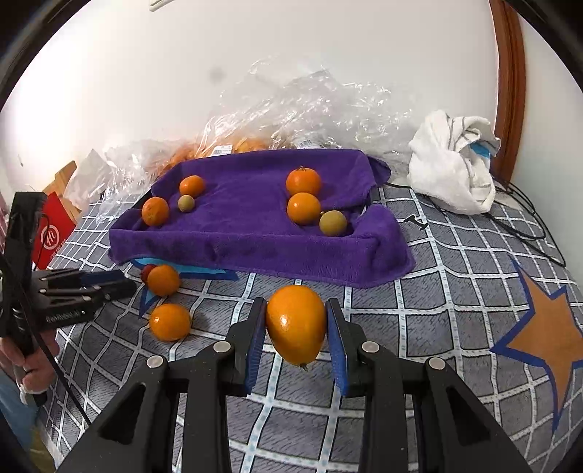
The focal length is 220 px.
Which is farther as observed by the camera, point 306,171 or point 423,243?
point 306,171

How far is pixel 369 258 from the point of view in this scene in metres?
0.167

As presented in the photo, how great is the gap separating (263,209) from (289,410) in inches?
8.49

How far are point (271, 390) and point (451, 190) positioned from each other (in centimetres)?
26.8

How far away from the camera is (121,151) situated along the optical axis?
35.6cm

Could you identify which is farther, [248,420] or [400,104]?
[400,104]

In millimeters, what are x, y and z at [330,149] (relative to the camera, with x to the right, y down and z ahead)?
(51, -149, 313)

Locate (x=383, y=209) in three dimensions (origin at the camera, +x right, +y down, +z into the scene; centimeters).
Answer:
(7.8, -3.4, 18.8)

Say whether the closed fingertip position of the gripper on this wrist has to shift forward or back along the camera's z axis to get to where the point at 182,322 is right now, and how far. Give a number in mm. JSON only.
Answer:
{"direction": "forward", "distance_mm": 22}

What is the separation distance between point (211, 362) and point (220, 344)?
0.011 meters

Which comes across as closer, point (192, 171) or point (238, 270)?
point (238, 270)

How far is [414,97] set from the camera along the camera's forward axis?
1.138 ft

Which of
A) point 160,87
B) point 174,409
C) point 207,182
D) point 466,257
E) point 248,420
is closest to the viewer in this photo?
point 174,409

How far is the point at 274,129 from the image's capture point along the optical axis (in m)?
0.407

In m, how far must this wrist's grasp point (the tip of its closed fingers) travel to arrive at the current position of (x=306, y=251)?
0.059

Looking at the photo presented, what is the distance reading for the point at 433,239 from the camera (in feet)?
0.629

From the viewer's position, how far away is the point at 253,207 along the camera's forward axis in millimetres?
274

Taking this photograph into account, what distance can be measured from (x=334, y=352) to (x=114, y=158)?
22.05 inches

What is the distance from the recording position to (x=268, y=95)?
0.381 metres

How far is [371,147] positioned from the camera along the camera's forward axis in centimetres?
36.0

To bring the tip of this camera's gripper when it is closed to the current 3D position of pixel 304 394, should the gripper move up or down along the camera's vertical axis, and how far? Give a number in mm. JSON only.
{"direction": "down", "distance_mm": 57}

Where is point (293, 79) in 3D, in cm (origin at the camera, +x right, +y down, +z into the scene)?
(-0.6, -34.8, 36.6)

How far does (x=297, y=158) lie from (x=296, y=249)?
0.201m

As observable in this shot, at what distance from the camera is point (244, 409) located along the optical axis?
11.3 cm

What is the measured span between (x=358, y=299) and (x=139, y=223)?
0.302 metres

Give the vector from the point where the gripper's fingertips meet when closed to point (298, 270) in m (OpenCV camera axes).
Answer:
(0.001, -0.018, 0.057)

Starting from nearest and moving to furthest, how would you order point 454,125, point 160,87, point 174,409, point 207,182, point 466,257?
point 174,409, point 466,257, point 454,125, point 207,182, point 160,87
